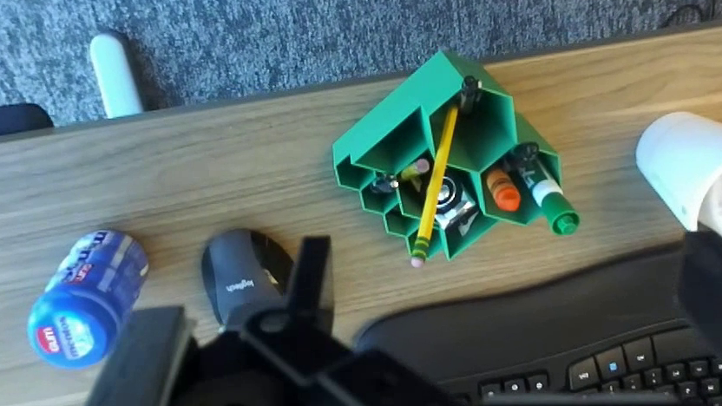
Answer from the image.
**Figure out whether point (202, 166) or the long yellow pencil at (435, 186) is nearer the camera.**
long yellow pencil at (435, 186)

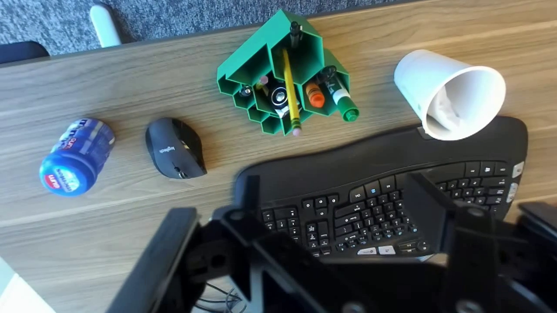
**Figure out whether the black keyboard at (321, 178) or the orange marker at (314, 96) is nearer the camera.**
orange marker

